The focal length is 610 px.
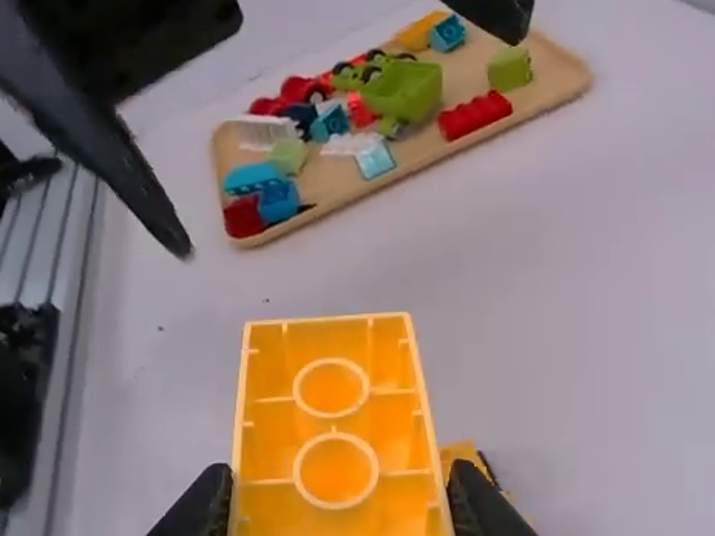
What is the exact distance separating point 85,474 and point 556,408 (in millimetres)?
341

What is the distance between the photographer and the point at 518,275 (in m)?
0.44

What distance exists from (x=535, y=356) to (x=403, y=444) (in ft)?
1.00

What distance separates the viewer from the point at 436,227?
0.50 m

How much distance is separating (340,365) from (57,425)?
0.43m

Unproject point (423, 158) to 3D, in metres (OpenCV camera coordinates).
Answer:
(0.060, -0.100, 0.555)

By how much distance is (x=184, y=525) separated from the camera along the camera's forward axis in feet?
0.23

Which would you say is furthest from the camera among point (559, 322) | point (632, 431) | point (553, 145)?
point (553, 145)

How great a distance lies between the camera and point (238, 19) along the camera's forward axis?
18.7 cm

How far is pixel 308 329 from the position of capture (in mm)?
113

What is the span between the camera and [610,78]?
1.852ft

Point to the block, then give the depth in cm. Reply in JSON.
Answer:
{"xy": [335, 431], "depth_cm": 10.0}

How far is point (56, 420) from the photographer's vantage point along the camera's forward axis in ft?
1.51

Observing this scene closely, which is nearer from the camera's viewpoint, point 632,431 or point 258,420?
point 258,420

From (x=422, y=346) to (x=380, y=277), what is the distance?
8.3 centimetres

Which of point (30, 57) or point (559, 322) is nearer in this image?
point (30, 57)

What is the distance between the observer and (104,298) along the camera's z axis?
1.974 feet

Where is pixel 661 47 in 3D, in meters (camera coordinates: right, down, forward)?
(0.284, -0.206, 0.572)
